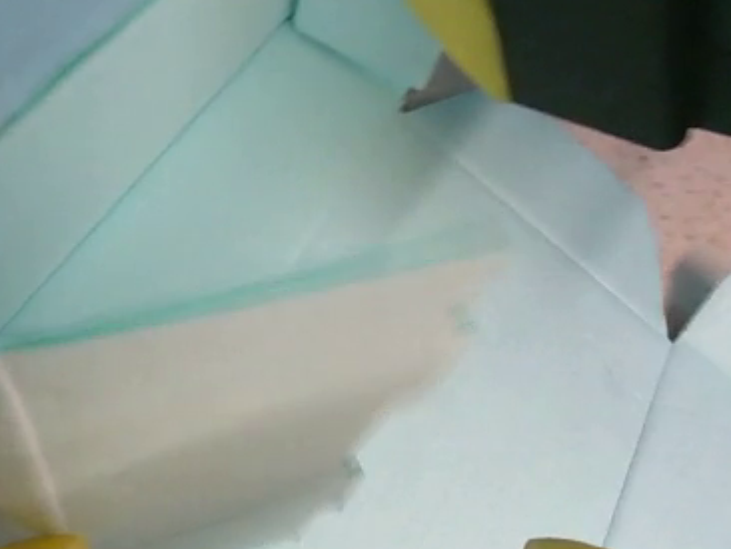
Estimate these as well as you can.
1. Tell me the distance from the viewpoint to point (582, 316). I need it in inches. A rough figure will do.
About 9 inches.
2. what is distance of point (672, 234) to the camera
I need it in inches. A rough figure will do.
About 10 inches.
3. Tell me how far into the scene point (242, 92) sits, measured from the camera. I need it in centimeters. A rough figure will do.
About 20 centimeters.
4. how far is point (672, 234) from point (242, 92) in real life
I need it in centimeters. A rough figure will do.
About 14 centimeters.
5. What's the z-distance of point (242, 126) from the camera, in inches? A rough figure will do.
About 8 inches.
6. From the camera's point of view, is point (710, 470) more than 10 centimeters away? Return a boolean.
True
